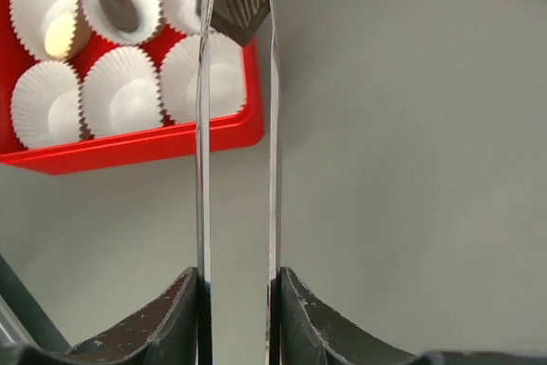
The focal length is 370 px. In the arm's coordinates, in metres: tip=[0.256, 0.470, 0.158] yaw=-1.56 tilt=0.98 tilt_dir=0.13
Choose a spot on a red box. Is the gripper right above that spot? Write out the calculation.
Red box: pixel (0, 58)
Going straight down, the gripper lands at: (273, 268)
Gap right in the picture ≈ -0.209 m
Gap up in the picture ≈ 0.160 m
Picture right, in the arm's axes = (cos(yaw), sin(yaw)) = (cos(-1.56), sin(-1.56)) = (0.011, -1.000)
Picture up, in the arm's axes = (-sin(yaw), cos(yaw)) = (1.000, 0.011)
Move = gap right × picture right + gap up × picture up = -0.209 × (0.011, -1.000) + 0.160 × (1.000, 0.011) = (0.158, 0.211) m
New position = tip + move = (0.256, 0.470) + (0.158, 0.211) = (0.414, 0.681) m
Distance to move = √(0.158² + 0.211²) = 0.264 m
Lined up (within 0.02 m)? 0.264 ≥ 0.02, so no
